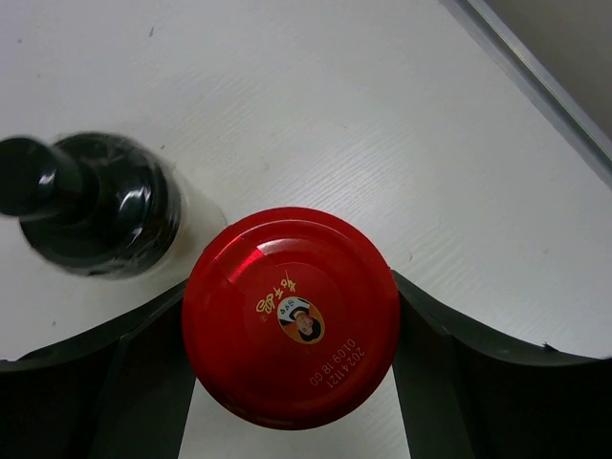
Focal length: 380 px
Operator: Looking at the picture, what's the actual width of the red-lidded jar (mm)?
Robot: 62
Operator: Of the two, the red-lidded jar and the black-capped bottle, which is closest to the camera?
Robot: red-lidded jar
